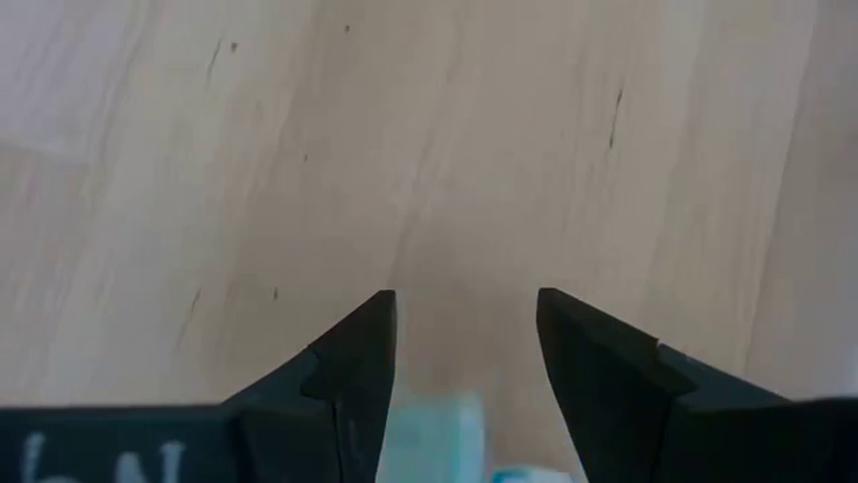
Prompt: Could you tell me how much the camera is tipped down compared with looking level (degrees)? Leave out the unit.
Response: 82

